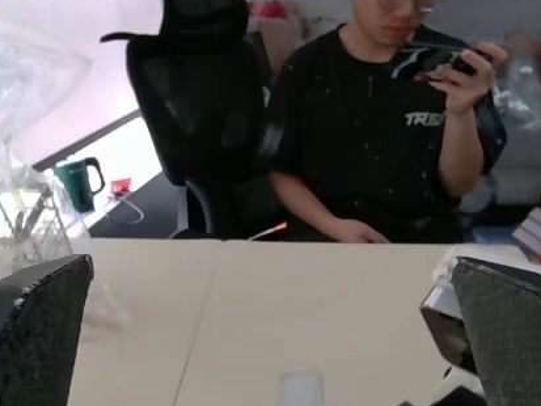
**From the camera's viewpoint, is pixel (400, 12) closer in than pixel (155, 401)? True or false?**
false

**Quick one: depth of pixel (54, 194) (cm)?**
46.1 centimeters

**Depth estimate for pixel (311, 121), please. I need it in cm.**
112.1 centimeters

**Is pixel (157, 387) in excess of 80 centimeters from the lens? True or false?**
false

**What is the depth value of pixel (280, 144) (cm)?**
115.4 centimeters

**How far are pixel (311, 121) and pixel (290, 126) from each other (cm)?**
4.8 centimeters

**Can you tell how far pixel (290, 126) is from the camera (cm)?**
114.0 centimeters

